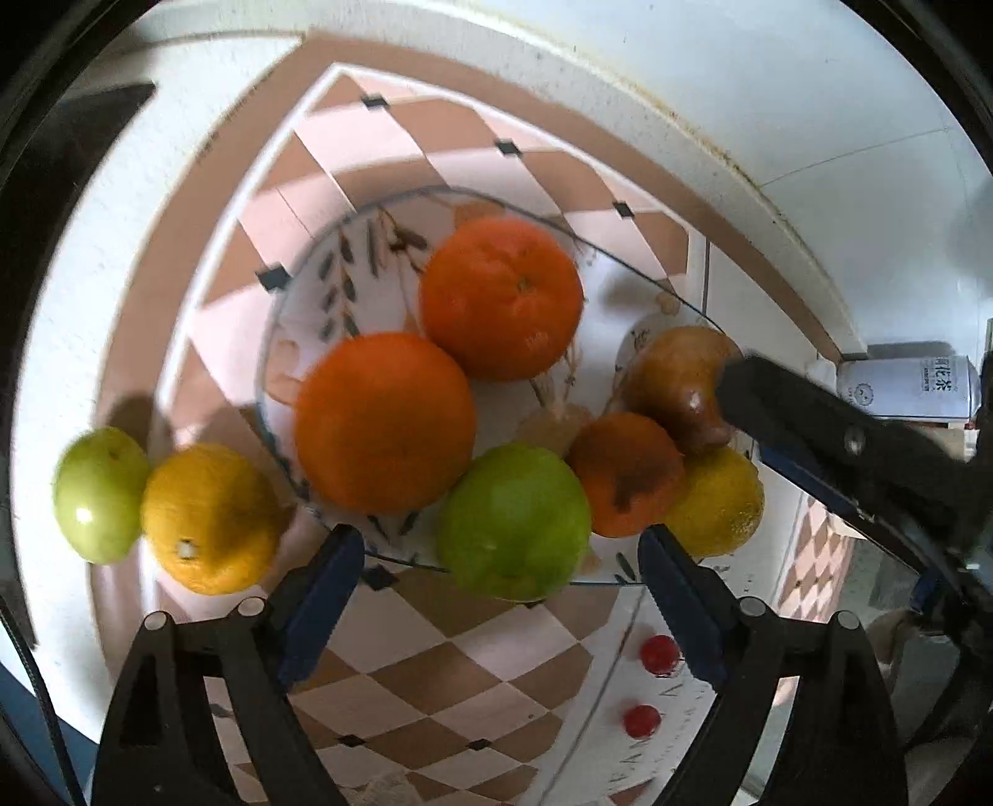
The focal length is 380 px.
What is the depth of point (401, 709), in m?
0.161
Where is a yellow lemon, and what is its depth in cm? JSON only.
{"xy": [211, 516], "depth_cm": 9.1}
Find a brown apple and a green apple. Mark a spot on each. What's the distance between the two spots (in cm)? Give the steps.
Brown apple: at (670, 384), depth ≈ 15.1 cm
Green apple: at (515, 524), depth ≈ 11.1 cm
Difference in the image plane ≈ 8.2 cm
Depth difference = 15.1 - 11.1 = 4.0 cm
Straight-line distance = √(difference in the image plane² + depth difference²) = √(8.2² + 4.0²) = 9.1 cm
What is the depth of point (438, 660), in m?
0.168
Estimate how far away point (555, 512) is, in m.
0.115
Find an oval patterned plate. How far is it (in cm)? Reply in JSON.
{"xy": [357, 278], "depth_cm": 13.7}
